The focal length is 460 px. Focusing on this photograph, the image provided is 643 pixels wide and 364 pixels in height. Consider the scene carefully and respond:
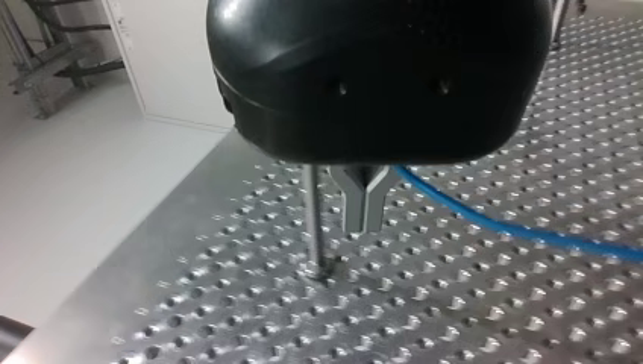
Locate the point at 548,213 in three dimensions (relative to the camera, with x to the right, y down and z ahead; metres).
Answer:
(0.146, 0.014, 0.304)

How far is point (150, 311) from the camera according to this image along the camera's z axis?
10.29 inches

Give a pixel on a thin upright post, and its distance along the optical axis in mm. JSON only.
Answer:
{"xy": [313, 211], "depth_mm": 245}

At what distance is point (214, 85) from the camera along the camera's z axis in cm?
157.4

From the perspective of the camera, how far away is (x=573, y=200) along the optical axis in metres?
0.31

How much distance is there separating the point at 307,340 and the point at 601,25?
515mm

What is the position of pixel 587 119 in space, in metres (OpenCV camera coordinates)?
(0.218, -0.061, 0.385)

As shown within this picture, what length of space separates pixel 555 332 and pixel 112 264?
25.8cm

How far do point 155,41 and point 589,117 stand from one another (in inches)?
57.40

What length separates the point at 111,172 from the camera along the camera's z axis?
1.56 meters

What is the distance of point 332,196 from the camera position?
329mm

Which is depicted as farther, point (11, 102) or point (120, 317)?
point (11, 102)

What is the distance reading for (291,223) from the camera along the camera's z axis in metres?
0.31

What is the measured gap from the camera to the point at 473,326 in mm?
245

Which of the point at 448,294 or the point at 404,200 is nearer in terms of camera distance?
the point at 448,294

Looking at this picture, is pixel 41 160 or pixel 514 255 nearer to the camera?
pixel 514 255

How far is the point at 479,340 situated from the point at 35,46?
7.021ft

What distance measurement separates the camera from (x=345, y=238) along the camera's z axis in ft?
0.97
